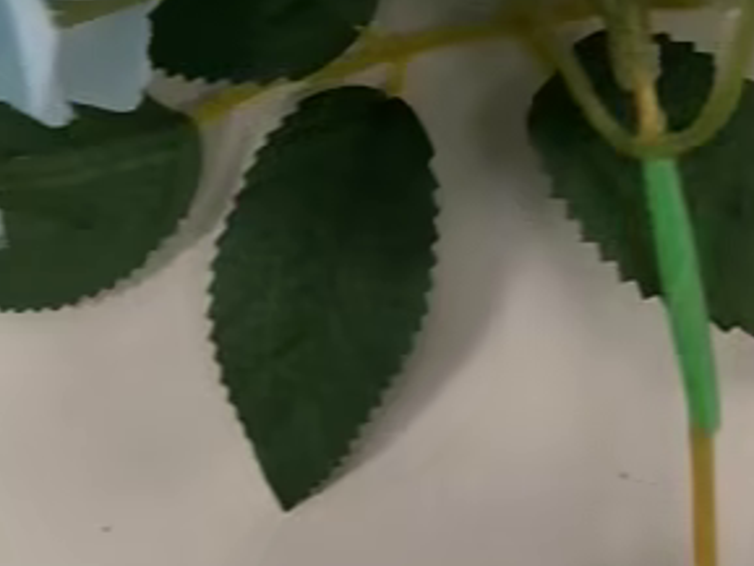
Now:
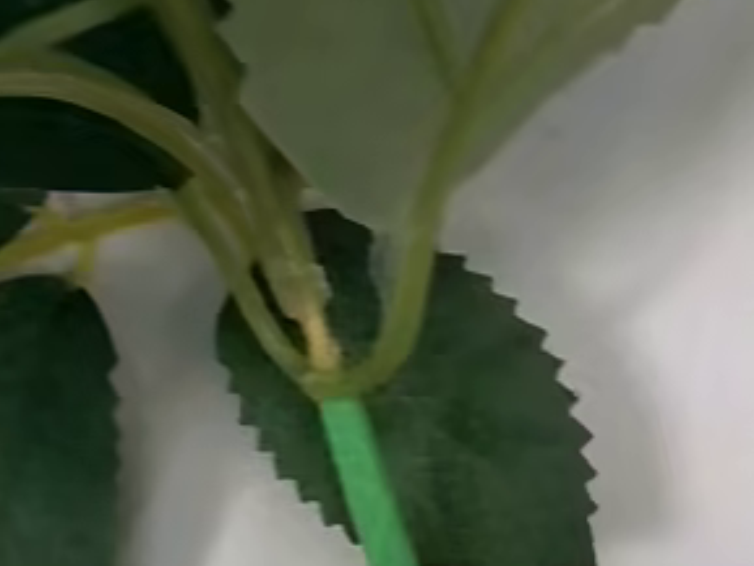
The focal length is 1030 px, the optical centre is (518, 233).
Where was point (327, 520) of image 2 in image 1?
[623, 277]
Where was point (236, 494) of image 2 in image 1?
[518, 275]
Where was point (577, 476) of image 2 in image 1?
out of view
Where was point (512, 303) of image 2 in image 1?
out of view
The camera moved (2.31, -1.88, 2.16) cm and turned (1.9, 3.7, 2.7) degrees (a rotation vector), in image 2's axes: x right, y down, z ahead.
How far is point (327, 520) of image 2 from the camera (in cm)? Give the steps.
Same point in image 1: (623, 277)
Lens distortion: small
With the camera's turn undone = (623, 277) rotated by (-1.9, -3.7, -2.7) degrees = (559, 308)
Disparity in x = 559 - 327 = 232 px
Pixels from centre = 559 - 518 = 41 px
Depth = (focal length · move right - pixels from centre · move ahead) / disparity = (1030 · 2.31 - 41 · 2.16) / 232 = (2379.3 - 88.56) / 232 = 2290.74 / 232 = 9.9 cm
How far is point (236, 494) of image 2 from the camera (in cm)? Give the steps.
Same point in image 1: (518, 275)
Lens distortion: small
With the camera's turn undone = (518, 275) rotated by (-1.9, -3.7, -2.7) degrees = (454, 311)
Disparity in x = 454 - 236 = 218 px
Pixels from centre = 454 - 518 = -64 px
Depth = (focal length · move right - pixels from centre · move ahead) / disparity = (1030 · 2.31 - (-64) · 2.16) / 218 = (2379.3 - (-138.24)) / 218 = 2517.54 / 218 = 11.5 cm
